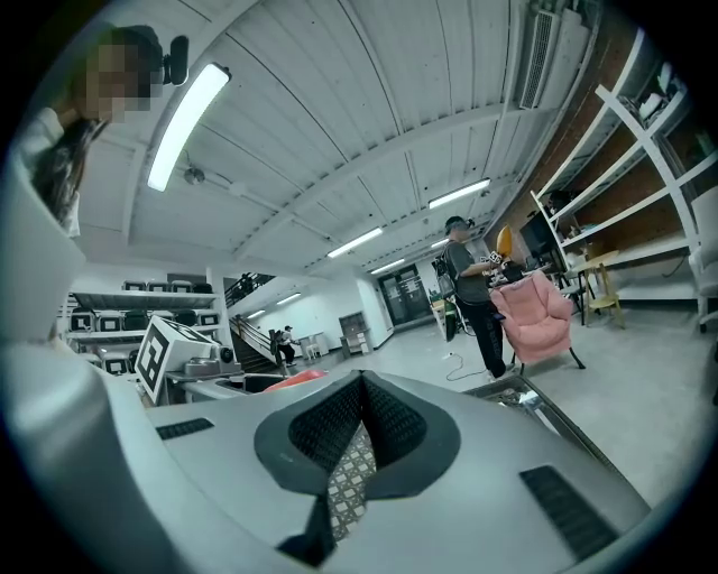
1. What is the distance between the camera and the spot at <236, 230> (feet)?
7.8 feet
2. closer to camera: the spot at <309, 302> or the spot at <309, 154>?
the spot at <309, 154>
3. how far away is the spot at <297, 220> from the spot at <248, 160>
Report lengths in feet.
4.2 feet
4. Distance of the spot at <297, 220> from the lens (feet)?
8.7 feet
5. Which is nearest the camera out of the spot at <268, 194> and the spot at <248, 160>?
the spot at <248, 160>
6. Quick sanity check: the spot at <356, 302> more than 20 feet out from the camera?
nope
7. how far is the spot at <268, 194> from the spot at <236, 230> in real life
Report lengths in feet.
3.1 feet
